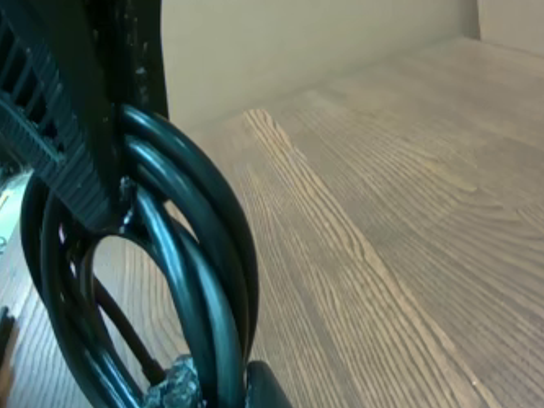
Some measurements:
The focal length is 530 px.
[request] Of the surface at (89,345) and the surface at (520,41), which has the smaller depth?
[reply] The surface at (89,345).
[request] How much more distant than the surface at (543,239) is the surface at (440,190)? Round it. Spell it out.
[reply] Ten centimetres.
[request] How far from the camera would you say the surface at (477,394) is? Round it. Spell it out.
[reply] Thirty-three centimetres.
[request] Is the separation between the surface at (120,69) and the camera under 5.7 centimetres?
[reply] No.
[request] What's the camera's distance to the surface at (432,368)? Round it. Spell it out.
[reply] Thirty-six centimetres.
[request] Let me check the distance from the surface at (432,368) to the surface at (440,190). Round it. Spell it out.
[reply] Twenty-three centimetres.
